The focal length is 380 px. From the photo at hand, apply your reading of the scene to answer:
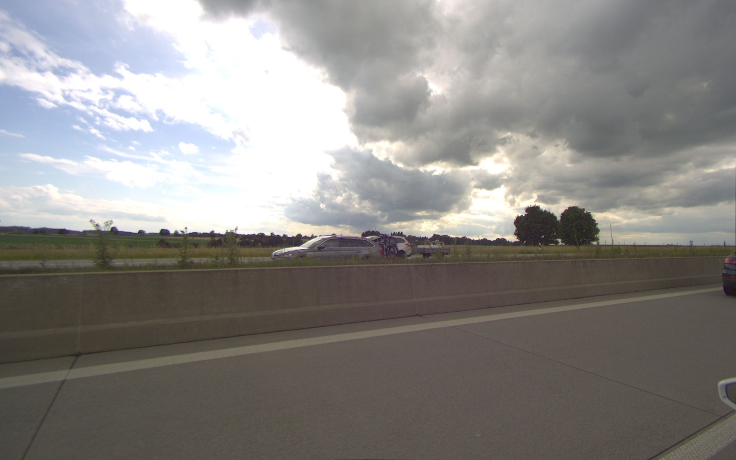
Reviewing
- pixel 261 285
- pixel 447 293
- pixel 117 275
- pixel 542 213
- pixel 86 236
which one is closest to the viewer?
pixel 117 275

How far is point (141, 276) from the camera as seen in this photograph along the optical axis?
4.88 metres

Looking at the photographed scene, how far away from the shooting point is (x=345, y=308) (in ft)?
20.4

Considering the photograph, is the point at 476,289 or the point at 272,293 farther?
the point at 476,289

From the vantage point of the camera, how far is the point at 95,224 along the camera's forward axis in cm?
610

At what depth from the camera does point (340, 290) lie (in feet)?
20.5

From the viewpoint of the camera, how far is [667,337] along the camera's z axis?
5604mm

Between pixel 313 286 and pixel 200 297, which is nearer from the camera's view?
pixel 200 297

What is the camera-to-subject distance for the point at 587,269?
10.0 metres

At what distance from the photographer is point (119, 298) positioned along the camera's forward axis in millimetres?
4750

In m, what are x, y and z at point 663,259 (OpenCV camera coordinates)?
(9.45, 0.84, 12.19)

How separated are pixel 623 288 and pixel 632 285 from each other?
2.20ft

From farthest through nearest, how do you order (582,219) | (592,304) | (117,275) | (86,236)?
(582,219)
(592,304)
(86,236)
(117,275)

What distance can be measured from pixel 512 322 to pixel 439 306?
4.51ft

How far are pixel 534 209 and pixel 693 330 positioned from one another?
55.3 metres

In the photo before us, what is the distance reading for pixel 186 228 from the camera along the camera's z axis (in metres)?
5.61

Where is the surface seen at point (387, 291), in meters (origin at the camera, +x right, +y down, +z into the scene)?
(0.30, 1.02, 6.75)

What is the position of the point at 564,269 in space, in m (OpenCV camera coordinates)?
(4.89, 0.88, 9.50)

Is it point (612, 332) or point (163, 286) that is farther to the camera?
point (612, 332)

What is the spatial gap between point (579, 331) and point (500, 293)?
2350mm

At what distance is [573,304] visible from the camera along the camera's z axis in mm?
8081

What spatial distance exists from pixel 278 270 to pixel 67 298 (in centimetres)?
255

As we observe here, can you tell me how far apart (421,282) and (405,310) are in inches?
25.3
